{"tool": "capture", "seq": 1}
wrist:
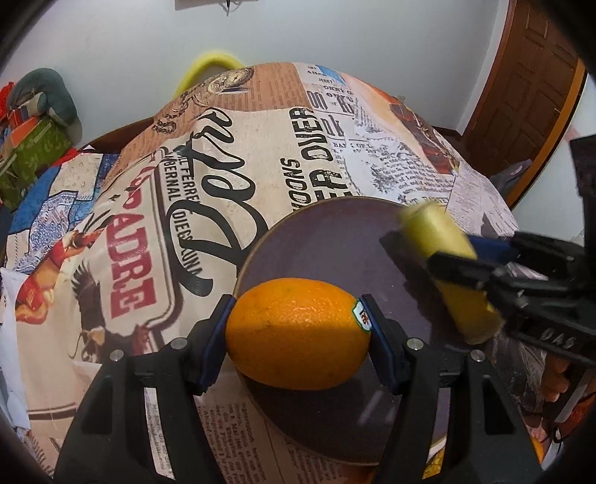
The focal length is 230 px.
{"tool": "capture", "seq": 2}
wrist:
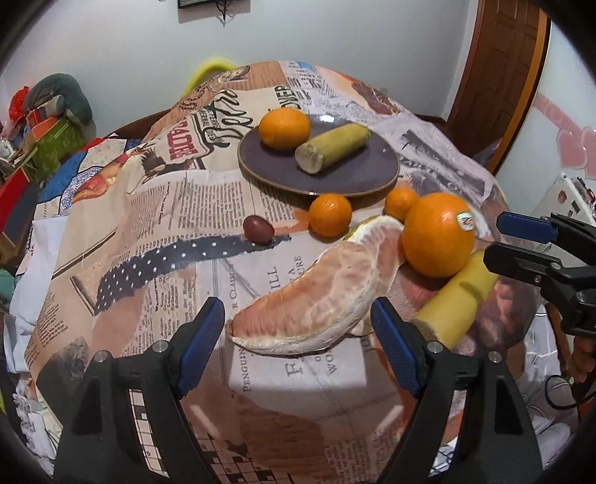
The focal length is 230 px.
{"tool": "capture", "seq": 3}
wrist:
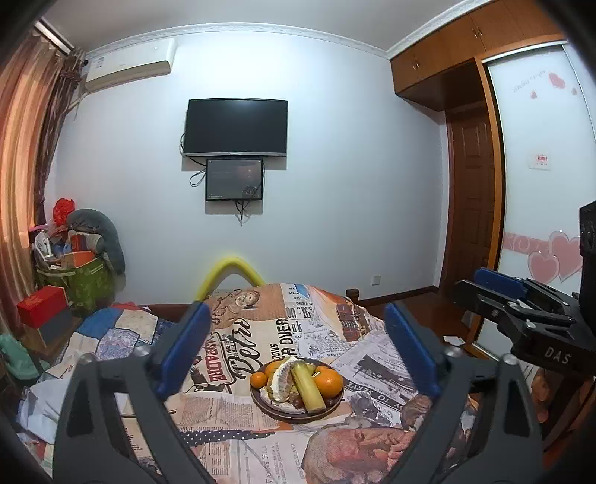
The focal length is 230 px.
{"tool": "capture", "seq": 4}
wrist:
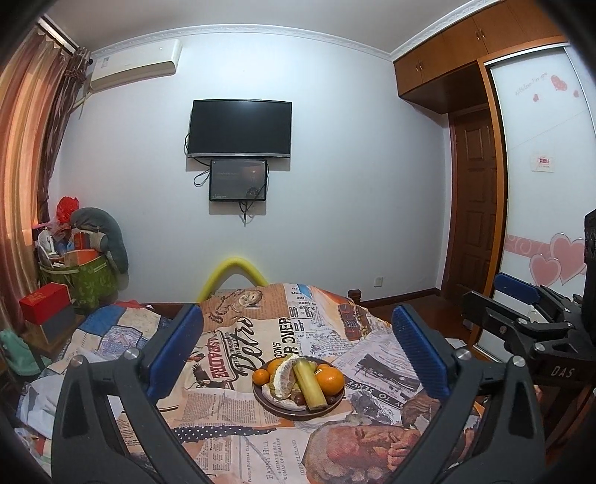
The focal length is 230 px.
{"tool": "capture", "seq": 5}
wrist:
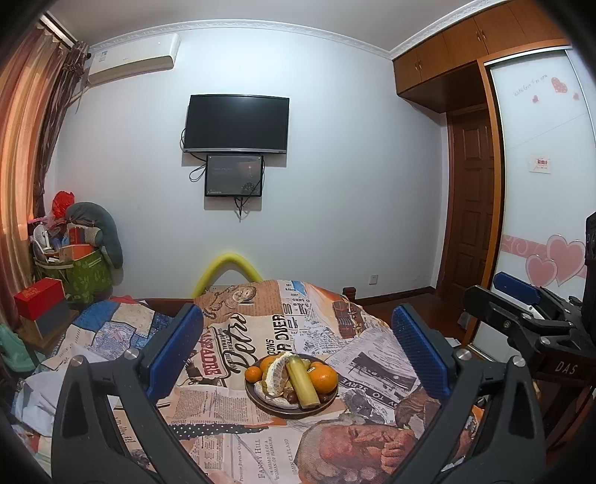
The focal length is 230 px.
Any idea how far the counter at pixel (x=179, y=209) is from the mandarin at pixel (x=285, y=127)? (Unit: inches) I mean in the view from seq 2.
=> 5.9
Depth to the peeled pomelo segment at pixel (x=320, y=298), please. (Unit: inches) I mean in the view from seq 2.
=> 4.8
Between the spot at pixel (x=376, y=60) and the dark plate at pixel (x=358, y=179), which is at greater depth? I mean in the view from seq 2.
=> spot at pixel (x=376, y=60)
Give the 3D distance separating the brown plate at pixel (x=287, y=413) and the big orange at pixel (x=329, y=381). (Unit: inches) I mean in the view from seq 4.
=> 4.2
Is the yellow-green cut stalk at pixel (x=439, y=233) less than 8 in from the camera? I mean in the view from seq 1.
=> yes
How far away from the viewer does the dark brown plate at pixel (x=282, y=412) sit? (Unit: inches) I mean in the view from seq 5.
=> 12.9
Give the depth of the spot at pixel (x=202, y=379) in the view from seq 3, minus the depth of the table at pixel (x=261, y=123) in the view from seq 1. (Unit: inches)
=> 4.6
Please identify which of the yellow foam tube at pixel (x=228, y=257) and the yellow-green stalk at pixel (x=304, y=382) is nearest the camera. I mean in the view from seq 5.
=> yellow-green stalk
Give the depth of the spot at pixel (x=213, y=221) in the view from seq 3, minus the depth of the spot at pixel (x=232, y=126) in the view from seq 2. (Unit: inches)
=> 47.7
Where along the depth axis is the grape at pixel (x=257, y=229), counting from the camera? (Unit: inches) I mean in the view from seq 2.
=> 7.1
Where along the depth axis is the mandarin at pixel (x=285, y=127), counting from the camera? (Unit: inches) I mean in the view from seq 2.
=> 9.6
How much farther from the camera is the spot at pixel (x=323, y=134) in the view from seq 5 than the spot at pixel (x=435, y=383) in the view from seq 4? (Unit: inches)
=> 62.4
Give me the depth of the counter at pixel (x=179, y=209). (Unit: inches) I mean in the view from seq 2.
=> 7.6
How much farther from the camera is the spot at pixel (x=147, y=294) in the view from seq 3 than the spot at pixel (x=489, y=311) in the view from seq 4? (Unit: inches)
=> 54.1
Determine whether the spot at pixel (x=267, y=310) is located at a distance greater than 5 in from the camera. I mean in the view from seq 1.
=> no
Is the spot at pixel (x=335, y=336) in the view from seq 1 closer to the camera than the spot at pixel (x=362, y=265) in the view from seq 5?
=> yes
